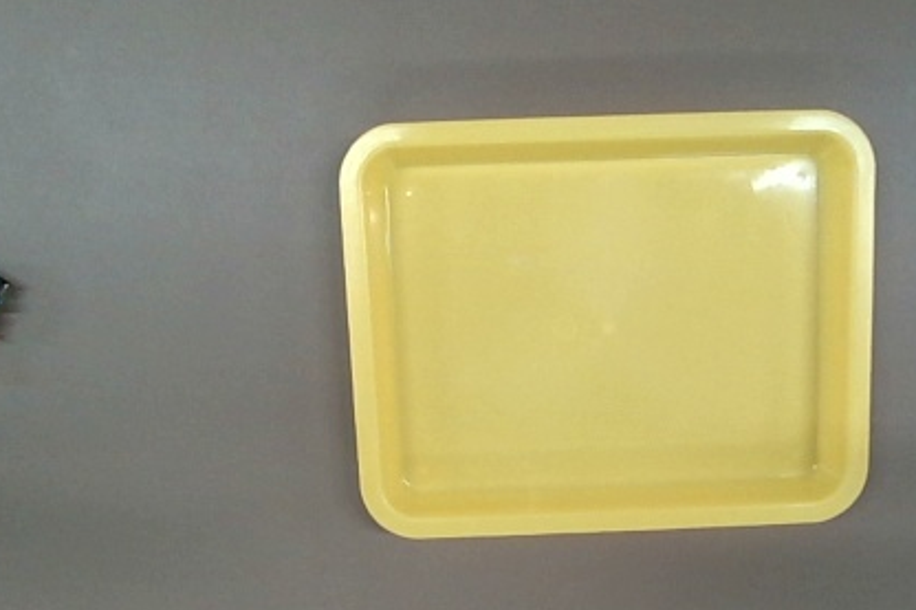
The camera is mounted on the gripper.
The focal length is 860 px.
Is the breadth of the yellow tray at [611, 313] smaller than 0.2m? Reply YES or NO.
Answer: NO
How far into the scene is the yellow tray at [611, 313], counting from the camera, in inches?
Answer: 22.3in
